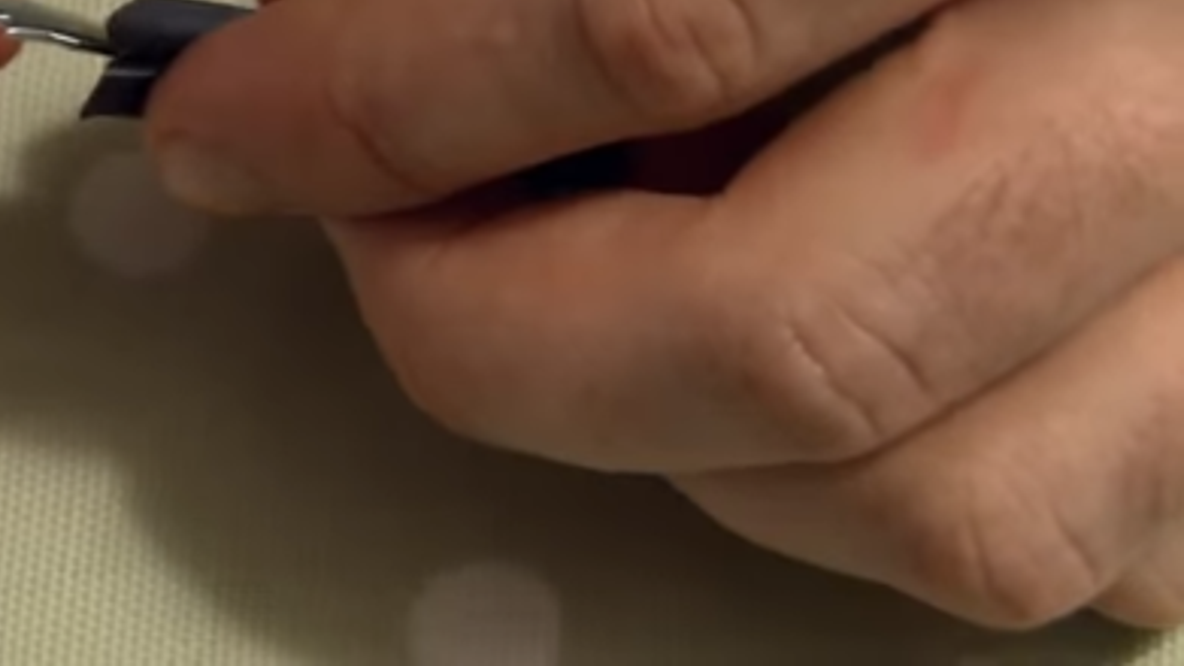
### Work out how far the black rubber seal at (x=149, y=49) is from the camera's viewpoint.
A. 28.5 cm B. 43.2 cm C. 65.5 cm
A. 28.5 cm

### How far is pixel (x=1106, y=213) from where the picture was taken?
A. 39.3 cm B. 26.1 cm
B. 26.1 cm

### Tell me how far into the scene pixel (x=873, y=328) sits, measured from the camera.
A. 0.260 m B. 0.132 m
A. 0.260 m

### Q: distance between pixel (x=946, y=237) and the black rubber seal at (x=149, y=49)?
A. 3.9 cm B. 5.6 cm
B. 5.6 cm

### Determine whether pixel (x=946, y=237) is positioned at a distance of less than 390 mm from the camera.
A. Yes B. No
A. Yes

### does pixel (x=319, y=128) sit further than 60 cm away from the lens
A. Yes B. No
B. No

